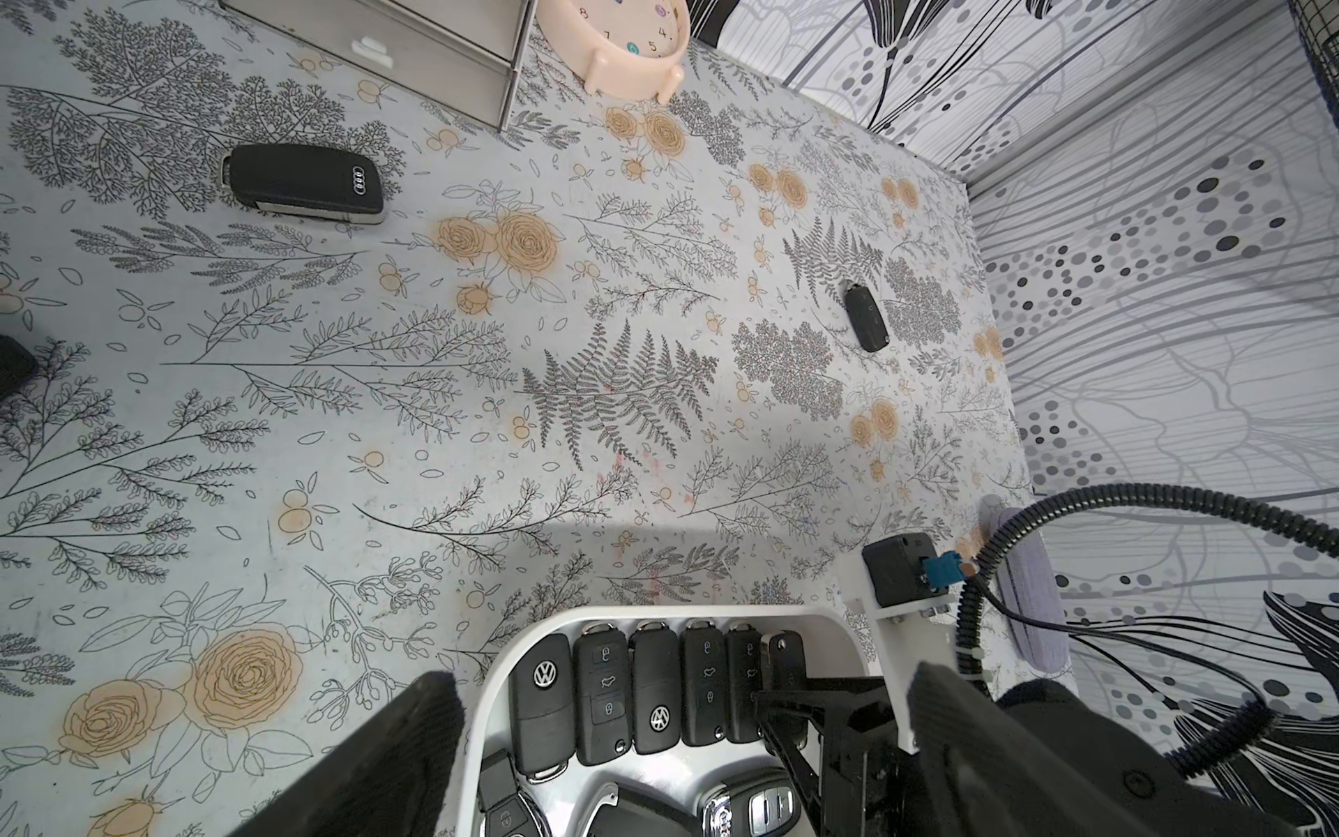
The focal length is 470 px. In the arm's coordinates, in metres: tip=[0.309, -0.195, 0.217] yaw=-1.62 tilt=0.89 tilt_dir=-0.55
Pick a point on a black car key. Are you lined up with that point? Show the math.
Black car key: at (602, 643)
Going straight down, the gripper lands at: (493, 612)
Gap right in the picture ≈ 0.060 m
Gap up in the picture ≈ -0.018 m
Picture right, in the arm's axes = (cos(yaw), sin(yaw)) = (cos(-1.62), sin(-1.62)) = (-0.049, -0.999)
Picture up, in the arm's axes = (-sin(yaw), cos(yaw)) = (0.999, -0.049)
Move = gap right * picture right + gap up * picture up = 0.060 * (-0.049, -0.999) + (-0.018) * (0.999, -0.049) = (-0.021, -0.059) m
Goal = tip + move = (0.309, -0.195) + (-0.021, -0.059) = (0.288, -0.254) m
Distance to move = sqrt((-0.021)^2 + (-0.059)^2) = 0.063 m
Lined up (within 0.02 m)? 0.063 >= 0.02, so no
